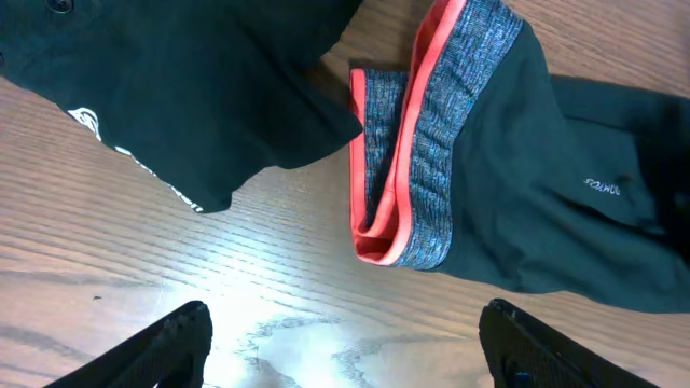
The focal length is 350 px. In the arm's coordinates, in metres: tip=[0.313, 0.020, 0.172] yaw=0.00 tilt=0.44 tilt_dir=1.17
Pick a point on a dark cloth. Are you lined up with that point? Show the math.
Dark cloth: at (170, 73)
Spot straight below the gripper: (303, 224)
Error right in the picture ≈ -0.078 m
Error up in the picture ≈ 0.094 m
Picture right, in the arm's axes = (cos(yaw), sin(yaw)) = (cos(0.00), sin(0.00)) = (1.000, 0.000)
Picture up, in the arm's axes = (-sin(yaw), cos(yaw)) = (0.000, 1.000)
Move = error right * picture right + error up * picture up = -0.078 * (1.000, 0.000) + 0.094 * (0.000, 1.000) = (-0.078, 0.094) m
New position = tip + move = (0.313, 0.020) + (-0.078, 0.094) = (0.235, 0.114) m
Distance to move = sqrt((-0.078)^2 + 0.094^2) = 0.122 m
Lined up (within 0.02 m)? 0.122 >= 0.02, so no
